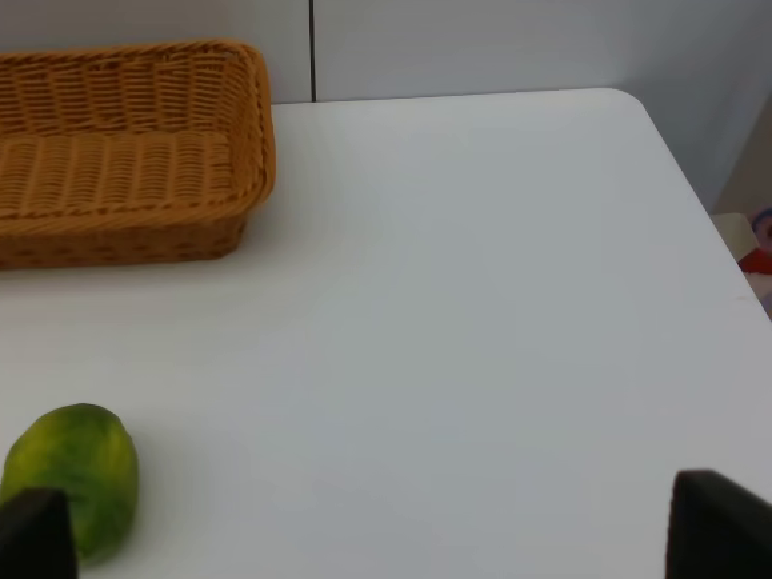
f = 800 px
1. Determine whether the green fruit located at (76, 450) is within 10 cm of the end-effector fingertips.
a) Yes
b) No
b
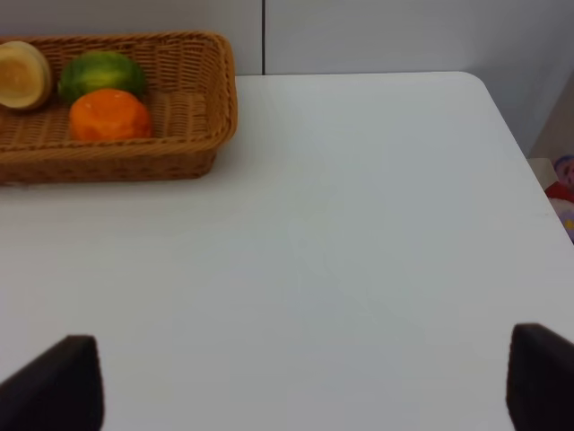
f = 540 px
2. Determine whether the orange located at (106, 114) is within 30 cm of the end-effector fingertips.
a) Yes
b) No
b
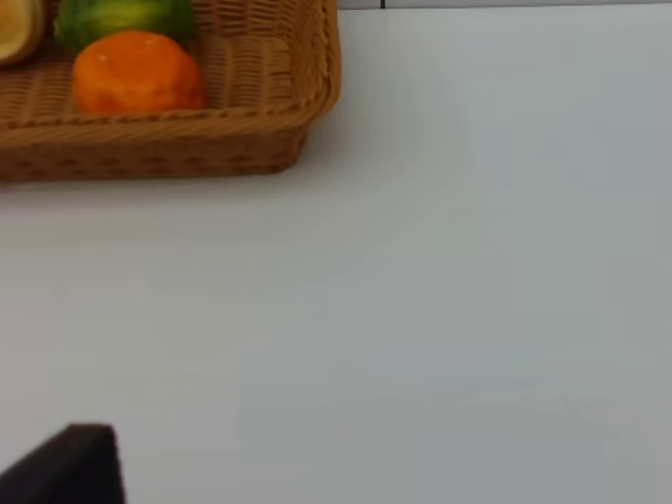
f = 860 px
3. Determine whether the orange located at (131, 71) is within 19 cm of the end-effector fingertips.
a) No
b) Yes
a
